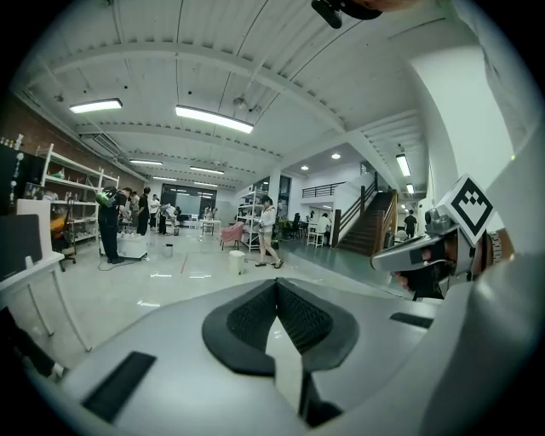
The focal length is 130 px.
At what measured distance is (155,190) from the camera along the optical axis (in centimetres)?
421.9

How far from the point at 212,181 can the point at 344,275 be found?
17.982ft

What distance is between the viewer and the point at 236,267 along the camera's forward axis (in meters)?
2.224

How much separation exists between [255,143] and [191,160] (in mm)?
2659

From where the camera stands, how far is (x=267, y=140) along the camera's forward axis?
2799 millimetres

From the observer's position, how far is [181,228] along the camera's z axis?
17.375ft

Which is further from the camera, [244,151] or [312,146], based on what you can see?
[244,151]

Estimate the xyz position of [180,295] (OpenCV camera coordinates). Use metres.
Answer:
(-1.239, 1.041, 1.342)

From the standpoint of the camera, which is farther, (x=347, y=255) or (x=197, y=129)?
(x=347, y=255)

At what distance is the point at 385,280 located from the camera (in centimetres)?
155.8

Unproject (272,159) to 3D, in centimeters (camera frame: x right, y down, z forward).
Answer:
(-1.0, -163.5, 348.3)

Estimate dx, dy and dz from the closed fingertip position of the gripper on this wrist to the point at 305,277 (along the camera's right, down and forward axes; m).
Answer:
(0.631, 1.150, 2.290)

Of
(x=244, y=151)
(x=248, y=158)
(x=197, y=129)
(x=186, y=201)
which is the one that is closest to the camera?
(x=197, y=129)

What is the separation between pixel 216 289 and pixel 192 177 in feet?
15.680

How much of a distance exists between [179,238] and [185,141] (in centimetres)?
337.7

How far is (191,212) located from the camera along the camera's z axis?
489.5 cm

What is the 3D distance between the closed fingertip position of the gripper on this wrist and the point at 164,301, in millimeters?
1957

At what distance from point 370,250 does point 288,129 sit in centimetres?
383.3

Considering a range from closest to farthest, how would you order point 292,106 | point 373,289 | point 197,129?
point 373,289, point 292,106, point 197,129

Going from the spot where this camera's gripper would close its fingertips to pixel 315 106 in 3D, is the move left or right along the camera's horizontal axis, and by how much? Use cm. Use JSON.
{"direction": "right", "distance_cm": 59.8}

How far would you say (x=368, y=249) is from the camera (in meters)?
3.244

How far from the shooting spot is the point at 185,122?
2009 mm

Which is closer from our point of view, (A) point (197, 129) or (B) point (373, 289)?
(B) point (373, 289)

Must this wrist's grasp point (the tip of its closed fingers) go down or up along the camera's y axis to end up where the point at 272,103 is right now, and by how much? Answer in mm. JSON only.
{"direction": "up", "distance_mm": 1867}

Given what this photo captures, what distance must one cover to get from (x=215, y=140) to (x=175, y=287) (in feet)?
10.085

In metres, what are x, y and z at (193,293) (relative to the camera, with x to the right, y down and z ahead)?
(-1.095, 1.054, 1.461)

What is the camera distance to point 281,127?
89.93 inches
